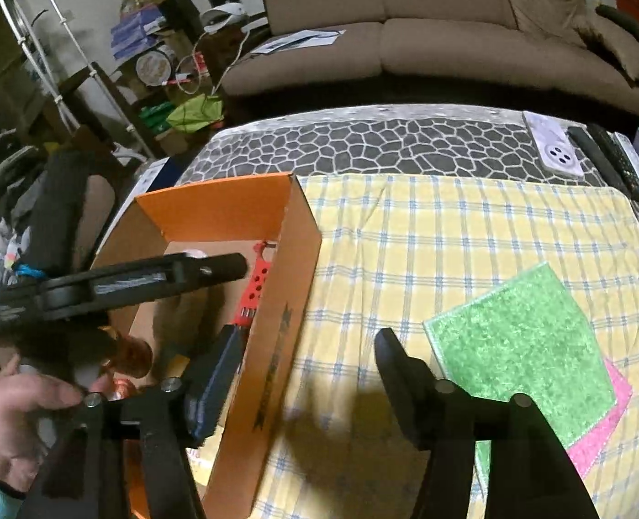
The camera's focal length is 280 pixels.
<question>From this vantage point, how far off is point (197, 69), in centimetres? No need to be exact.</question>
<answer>I'd say 96 centimetres.</answer>
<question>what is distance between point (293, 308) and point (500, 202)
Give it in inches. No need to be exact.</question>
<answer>About 10 inches apart.</answer>
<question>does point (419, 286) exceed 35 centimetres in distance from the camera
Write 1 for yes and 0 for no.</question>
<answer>0</answer>
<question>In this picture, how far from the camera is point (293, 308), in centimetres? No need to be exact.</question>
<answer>Depth: 23 centimetres.</answer>
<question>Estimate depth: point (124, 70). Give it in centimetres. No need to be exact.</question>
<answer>Approximately 106 centimetres.</answer>
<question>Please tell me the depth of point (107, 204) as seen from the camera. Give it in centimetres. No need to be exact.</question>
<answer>Close to 69 centimetres.</answer>
